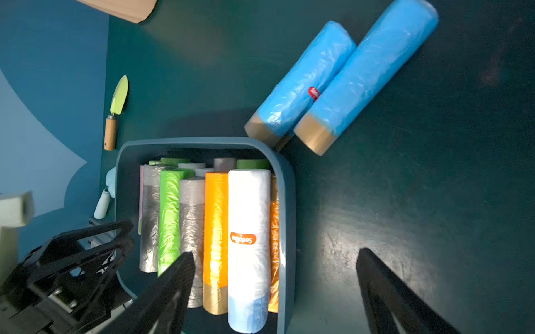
**Which way is the white roll seen at column 192, row 165, left or right of the gripper jaws?**
Left.

**fingertips to the orange roll seen at column 274, row 206 under 47 mm?**
No.

**Going 100 mm along the direction the fingers point: short of the white roll seen at column 192, row 165 still?**
Yes.

